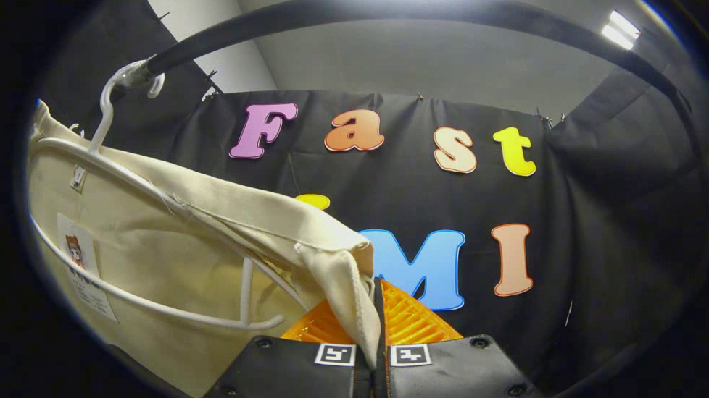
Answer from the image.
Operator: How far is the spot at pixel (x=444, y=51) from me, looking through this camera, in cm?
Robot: Depth: 153.3 cm.
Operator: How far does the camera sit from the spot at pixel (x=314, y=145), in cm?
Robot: Estimated at 86.2 cm.
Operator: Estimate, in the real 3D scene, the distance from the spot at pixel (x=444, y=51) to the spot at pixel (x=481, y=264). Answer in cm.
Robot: It's about 198.1 cm.
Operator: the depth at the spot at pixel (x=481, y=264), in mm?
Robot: 620 mm.
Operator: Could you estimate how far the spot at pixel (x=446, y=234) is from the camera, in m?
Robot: Approximately 0.674 m.
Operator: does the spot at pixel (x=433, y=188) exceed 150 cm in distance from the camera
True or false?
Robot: false
